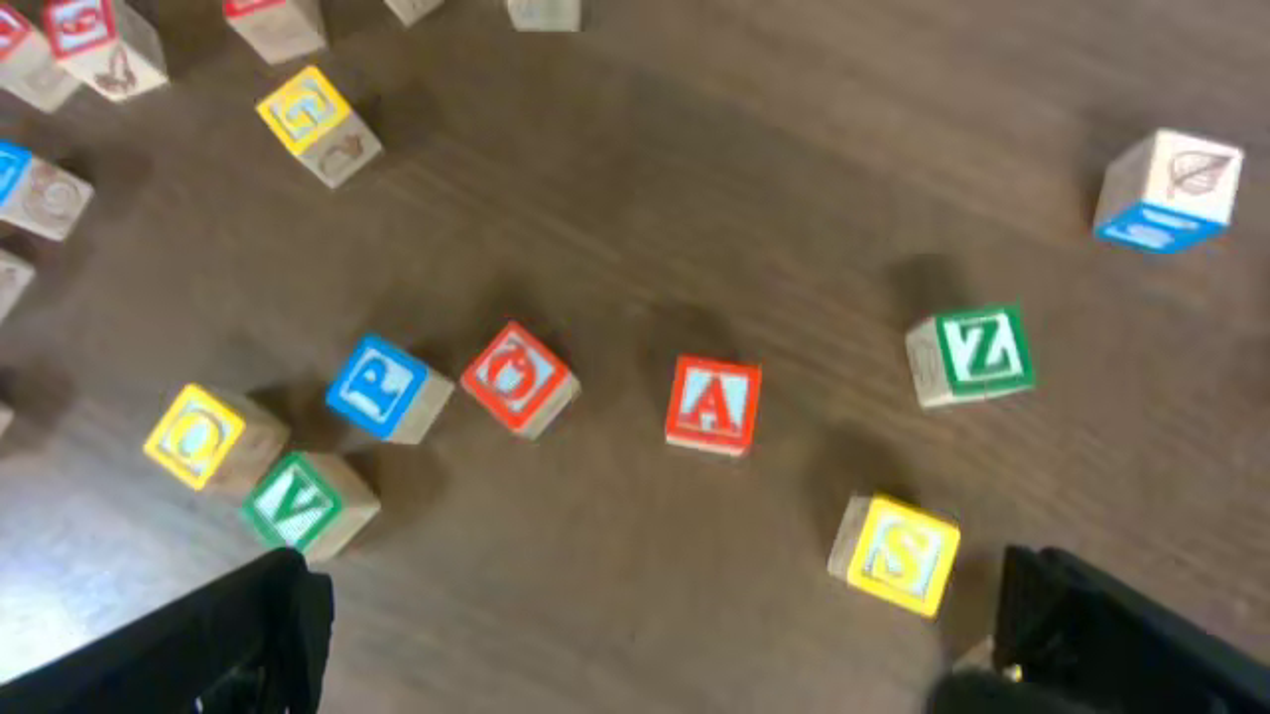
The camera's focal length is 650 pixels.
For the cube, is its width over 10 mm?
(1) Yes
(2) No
1
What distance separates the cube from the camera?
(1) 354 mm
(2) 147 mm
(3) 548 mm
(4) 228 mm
4
